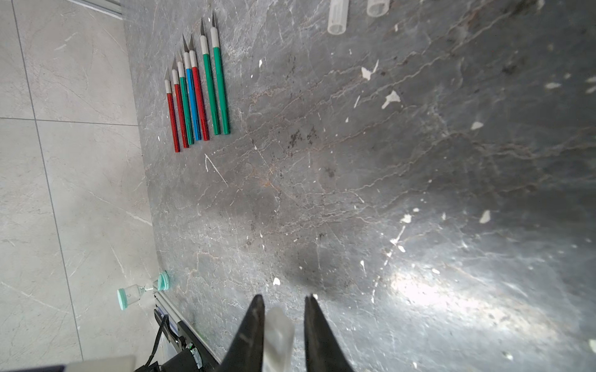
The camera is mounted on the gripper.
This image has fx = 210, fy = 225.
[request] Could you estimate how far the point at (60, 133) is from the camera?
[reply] The point at (60, 133) sits about 492 millimeters away.
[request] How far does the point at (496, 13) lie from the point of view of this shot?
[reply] 98 millimeters or so.
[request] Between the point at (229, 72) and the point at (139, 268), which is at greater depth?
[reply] The point at (139, 268) lies farther out.
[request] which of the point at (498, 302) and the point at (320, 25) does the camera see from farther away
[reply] the point at (320, 25)
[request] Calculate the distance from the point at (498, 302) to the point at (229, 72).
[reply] 288 millimeters or so.
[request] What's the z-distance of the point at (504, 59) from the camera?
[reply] Somewhere near 99 millimeters.
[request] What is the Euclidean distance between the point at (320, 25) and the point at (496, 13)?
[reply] Straight line: 102 millimeters.
